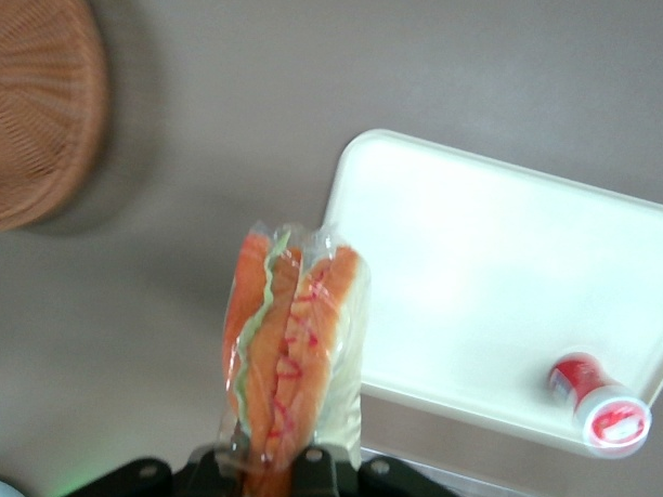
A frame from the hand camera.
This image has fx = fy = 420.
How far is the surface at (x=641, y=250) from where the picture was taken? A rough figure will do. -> 16 inches
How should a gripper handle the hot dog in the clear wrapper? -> It should hold it gently so that the soft bun and its filling aren't squashed.
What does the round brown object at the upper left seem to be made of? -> It seems to be made of woven wicker or rattan.
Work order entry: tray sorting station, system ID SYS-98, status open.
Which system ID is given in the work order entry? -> The system ID given is SYS-98.
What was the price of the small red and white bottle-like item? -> The photo doesn't show its price, so I can't tell.
